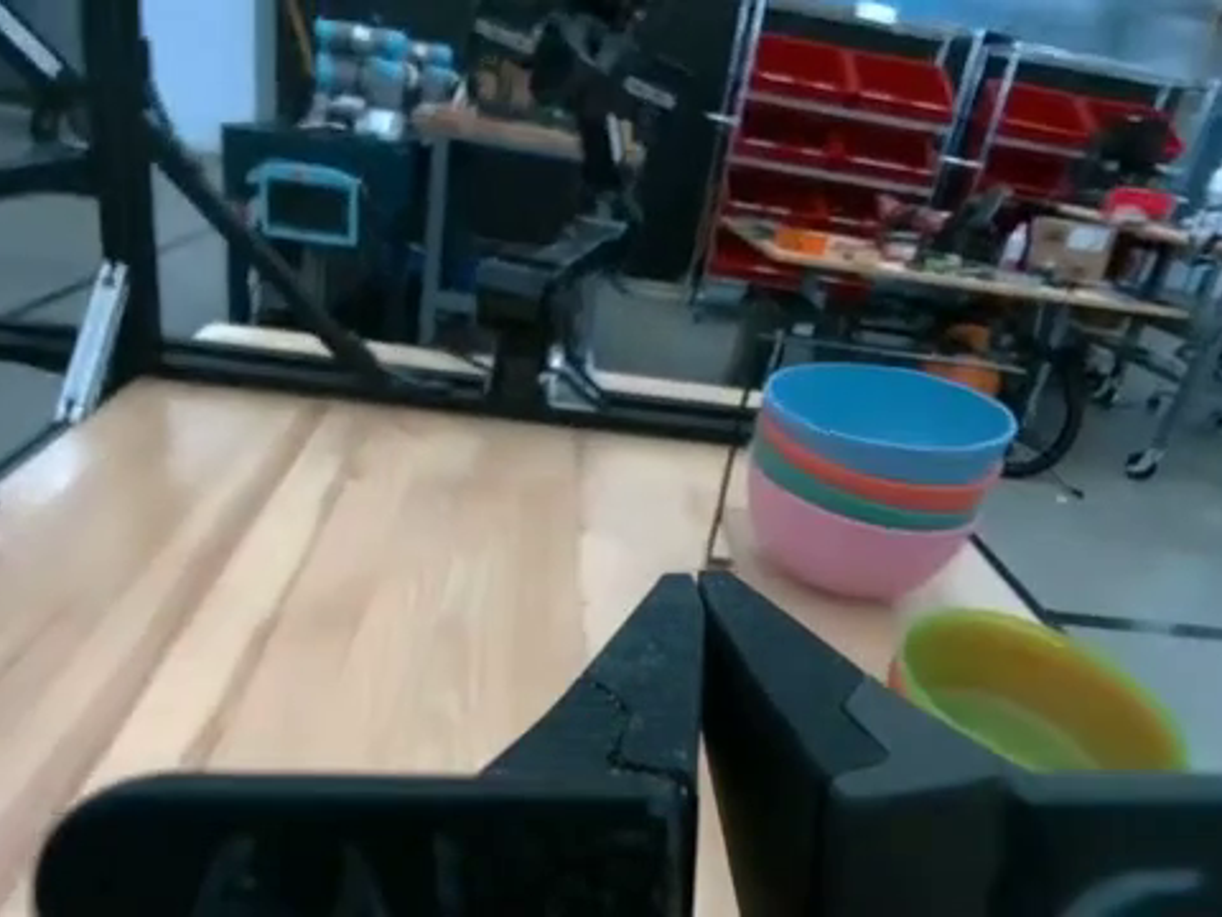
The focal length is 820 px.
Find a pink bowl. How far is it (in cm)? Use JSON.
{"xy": [864, 561], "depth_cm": 47.6}
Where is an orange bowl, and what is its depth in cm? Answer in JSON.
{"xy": [925, 497], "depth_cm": 44.9}
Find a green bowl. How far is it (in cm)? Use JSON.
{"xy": [785, 472], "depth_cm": 48.1}
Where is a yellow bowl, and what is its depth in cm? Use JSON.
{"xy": [989, 666], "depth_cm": 39.7}
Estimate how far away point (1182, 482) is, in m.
3.424
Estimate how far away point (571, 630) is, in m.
0.525
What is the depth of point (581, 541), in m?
0.628
